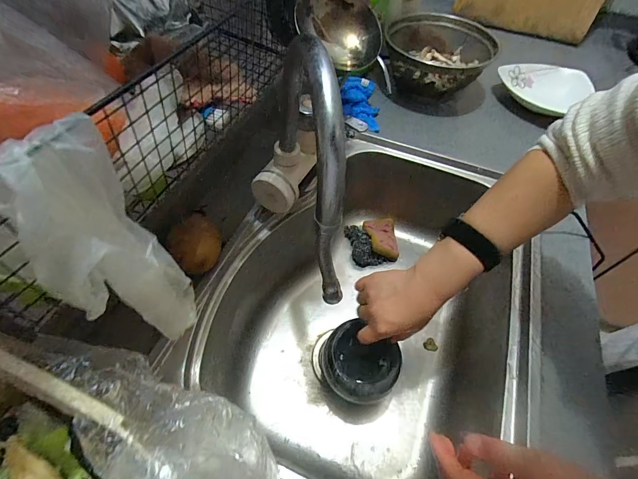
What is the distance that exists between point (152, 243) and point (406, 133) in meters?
0.561

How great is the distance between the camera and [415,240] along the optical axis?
719mm

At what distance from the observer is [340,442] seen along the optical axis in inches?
20.59

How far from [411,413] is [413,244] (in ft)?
1.086

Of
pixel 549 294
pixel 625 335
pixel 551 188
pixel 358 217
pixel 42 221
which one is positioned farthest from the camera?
pixel 358 217

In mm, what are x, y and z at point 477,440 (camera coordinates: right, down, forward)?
(132, 166, 273)

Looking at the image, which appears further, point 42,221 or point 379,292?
point 379,292

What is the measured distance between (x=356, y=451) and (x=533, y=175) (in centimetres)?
44.8

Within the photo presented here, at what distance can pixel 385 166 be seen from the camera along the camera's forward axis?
62.8 cm

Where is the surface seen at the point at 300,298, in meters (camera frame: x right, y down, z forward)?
(-0.035, 0.113, 0.635)

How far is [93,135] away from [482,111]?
75.0 cm

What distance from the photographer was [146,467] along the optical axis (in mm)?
161

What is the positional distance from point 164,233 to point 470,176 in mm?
508

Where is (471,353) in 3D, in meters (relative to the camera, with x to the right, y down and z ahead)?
(0.259, 0.194, 0.560)

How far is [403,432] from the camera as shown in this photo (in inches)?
20.39

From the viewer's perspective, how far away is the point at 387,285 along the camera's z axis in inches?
15.52

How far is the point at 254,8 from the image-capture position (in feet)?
1.139

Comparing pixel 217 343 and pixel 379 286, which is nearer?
pixel 379 286

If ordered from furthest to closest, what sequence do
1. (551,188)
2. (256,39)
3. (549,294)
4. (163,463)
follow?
(549,294) → (256,39) → (551,188) → (163,463)

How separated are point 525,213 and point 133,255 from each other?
1.136 ft

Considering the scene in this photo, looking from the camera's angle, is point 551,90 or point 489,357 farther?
point 551,90

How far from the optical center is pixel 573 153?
295mm

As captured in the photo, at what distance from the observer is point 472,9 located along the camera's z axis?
943mm
